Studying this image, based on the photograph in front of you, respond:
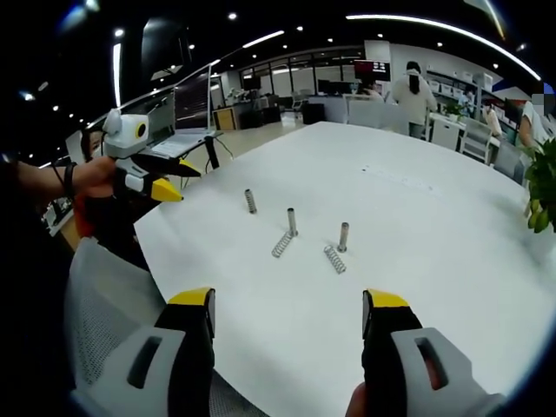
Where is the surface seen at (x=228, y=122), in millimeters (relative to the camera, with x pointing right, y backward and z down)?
(-1616, -4616, -2540)

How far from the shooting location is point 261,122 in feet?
15.165

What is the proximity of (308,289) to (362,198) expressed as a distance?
0.843ft

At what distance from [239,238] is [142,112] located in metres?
6.357

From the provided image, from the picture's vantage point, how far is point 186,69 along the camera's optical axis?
152.70 inches

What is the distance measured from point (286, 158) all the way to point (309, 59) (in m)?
5.792

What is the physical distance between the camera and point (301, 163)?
0.589 metres

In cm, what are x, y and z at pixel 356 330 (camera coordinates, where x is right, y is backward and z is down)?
(9.3, -18.9, 15.3)

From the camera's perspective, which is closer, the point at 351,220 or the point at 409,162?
the point at 351,220

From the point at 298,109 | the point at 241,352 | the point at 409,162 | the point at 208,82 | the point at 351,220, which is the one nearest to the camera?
the point at 241,352

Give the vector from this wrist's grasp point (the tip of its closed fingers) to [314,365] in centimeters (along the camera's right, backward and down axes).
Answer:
(3.2, -3.6, 12.1)

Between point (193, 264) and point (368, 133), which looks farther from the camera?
point (368, 133)

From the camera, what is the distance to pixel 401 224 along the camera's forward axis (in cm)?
32.0

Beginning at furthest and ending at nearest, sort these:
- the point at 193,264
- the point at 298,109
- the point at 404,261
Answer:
the point at 298,109, the point at 193,264, the point at 404,261

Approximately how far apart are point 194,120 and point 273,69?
5.848 m

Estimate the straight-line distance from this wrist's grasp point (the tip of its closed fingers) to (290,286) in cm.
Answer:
14.2

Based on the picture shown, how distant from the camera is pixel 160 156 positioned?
0.259 m

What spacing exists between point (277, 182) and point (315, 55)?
19.583ft

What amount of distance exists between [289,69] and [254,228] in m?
6.143

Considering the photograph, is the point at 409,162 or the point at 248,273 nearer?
the point at 248,273

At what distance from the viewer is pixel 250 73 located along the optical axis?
4.720 m

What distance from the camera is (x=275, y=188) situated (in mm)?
482

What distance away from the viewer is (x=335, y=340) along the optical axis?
184 millimetres

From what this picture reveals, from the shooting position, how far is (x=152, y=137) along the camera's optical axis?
414.7 cm

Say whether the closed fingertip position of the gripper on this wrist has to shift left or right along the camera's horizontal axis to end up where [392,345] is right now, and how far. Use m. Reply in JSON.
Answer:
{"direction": "right", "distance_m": 0.037}

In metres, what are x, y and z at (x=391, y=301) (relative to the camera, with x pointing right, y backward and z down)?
(0.056, -0.077, 0.047)

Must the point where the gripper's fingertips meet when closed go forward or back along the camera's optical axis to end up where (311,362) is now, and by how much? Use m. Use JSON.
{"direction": "forward", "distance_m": 0.040}
